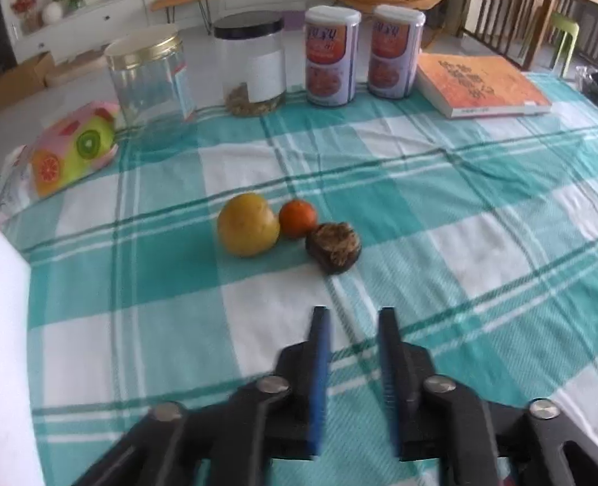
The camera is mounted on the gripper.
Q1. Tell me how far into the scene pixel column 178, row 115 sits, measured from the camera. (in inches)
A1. Around 14.4 in.

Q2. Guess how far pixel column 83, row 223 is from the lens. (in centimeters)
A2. The camera is 30.8 cm from pixel column 83, row 223.

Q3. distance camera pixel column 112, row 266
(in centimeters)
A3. Pixel column 112, row 266 sits about 27.6 cm away.

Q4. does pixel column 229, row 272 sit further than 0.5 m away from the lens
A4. No.

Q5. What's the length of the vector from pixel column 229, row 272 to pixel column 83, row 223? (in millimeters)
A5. Just about 180 mm.

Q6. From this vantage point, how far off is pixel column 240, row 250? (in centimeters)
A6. 25.9 cm, roughly.

